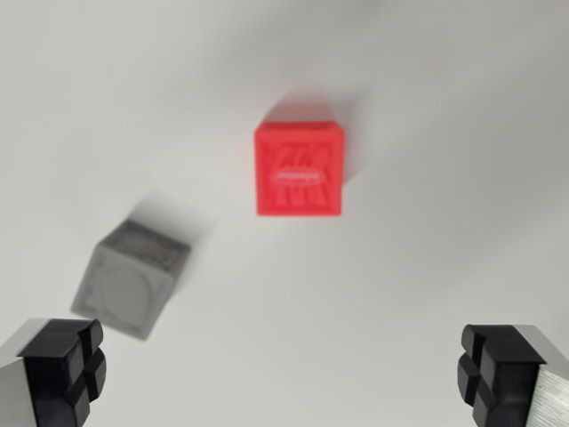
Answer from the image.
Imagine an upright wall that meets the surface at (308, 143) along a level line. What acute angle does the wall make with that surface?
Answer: 86°.
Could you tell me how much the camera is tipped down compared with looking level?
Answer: 72°.
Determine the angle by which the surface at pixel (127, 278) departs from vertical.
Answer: 88°.
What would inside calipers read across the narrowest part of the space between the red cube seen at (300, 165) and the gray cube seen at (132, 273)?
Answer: 0.07 meters.
